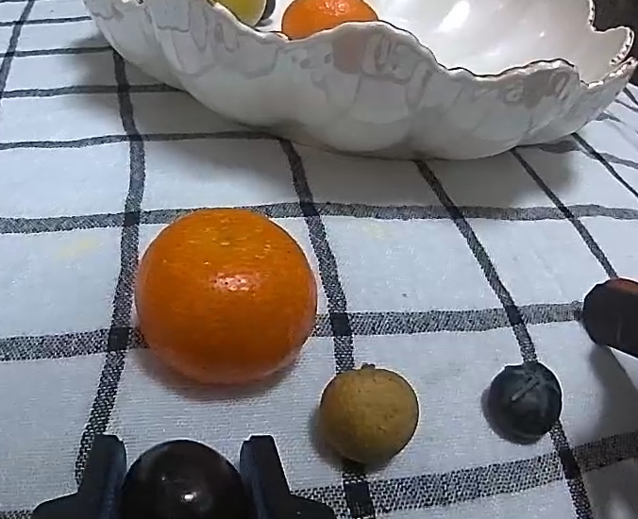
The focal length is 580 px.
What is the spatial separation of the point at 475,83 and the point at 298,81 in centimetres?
5.7

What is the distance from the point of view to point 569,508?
0.132m

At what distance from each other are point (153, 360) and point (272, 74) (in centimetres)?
10.0

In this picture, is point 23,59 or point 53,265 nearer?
point 53,265

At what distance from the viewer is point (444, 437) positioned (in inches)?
5.63

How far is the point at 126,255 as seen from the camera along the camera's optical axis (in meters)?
0.174

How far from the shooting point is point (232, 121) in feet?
0.808

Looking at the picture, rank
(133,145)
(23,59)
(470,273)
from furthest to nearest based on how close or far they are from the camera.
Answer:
1. (23,59)
2. (133,145)
3. (470,273)

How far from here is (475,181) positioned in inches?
9.61

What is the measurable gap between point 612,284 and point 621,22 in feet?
1.443

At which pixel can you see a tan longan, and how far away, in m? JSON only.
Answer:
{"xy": [369, 416], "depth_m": 0.124}

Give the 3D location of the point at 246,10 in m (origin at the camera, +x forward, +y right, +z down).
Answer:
(0.281, -0.032, -0.129)

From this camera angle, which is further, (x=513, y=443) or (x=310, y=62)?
(x=310, y=62)

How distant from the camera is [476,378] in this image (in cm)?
16.0

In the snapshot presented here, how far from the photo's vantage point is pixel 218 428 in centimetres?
13.3

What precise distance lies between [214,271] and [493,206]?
0.144 meters

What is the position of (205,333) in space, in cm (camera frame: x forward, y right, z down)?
(12.6, -2.5, 1.6)

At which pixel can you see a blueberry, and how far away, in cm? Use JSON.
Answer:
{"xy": [525, 402], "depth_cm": 14.3}

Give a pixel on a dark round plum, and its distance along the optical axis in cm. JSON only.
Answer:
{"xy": [185, 512], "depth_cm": 9.3}

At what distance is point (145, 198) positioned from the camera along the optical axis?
0.647 ft
